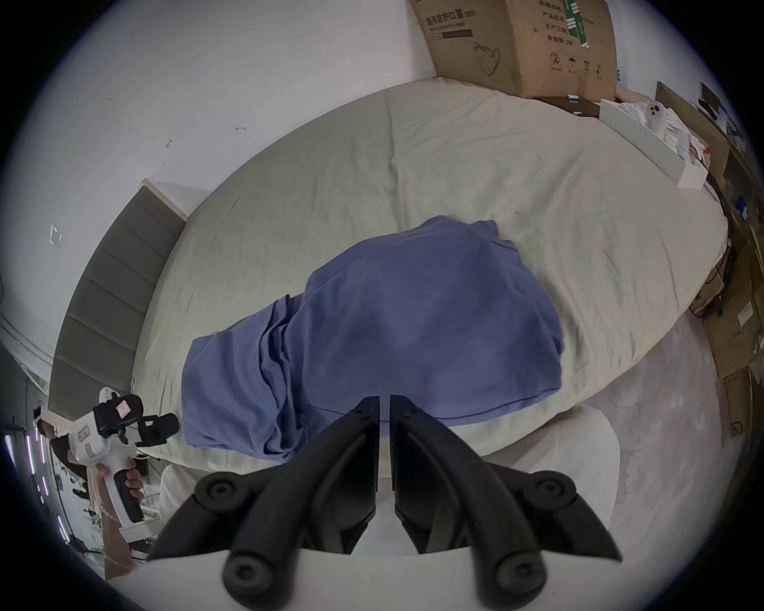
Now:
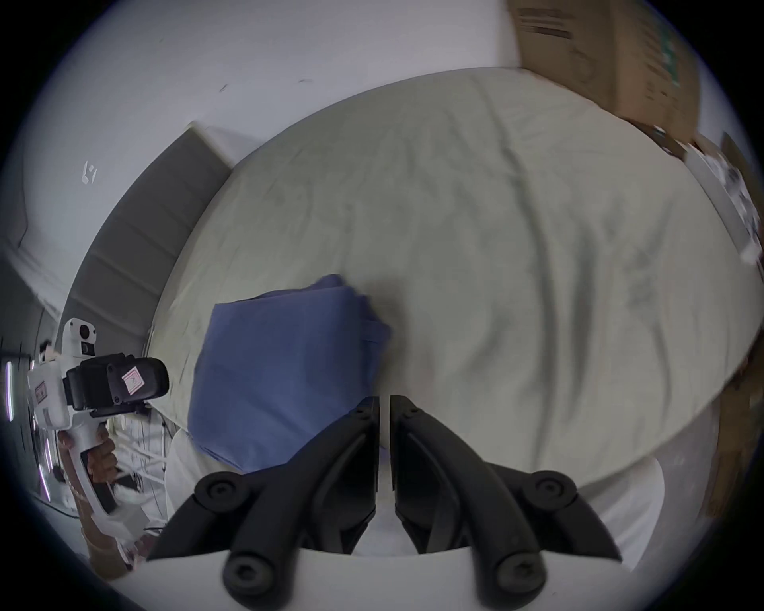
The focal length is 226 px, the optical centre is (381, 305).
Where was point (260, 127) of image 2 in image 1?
[205, 177]
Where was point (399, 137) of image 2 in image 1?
[309, 174]
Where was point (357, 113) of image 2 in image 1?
[282, 155]
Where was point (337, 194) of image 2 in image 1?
[260, 237]
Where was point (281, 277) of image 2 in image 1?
[223, 314]
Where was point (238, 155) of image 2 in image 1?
[189, 208]
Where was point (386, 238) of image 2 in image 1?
[291, 268]
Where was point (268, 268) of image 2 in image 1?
[215, 309]
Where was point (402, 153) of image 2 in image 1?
[309, 190]
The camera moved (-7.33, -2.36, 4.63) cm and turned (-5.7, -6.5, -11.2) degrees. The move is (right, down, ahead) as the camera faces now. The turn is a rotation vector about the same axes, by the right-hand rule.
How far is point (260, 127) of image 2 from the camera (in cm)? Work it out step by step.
Match in image 1: (205, 177)
Lens distortion: too large to triangulate
Depth by eye ≈ 77.6 cm
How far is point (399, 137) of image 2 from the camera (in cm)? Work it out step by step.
Match in image 1: (309, 174)
Lens distortion: too large to triangulate
Depth by eye ≈ 31.5 cm
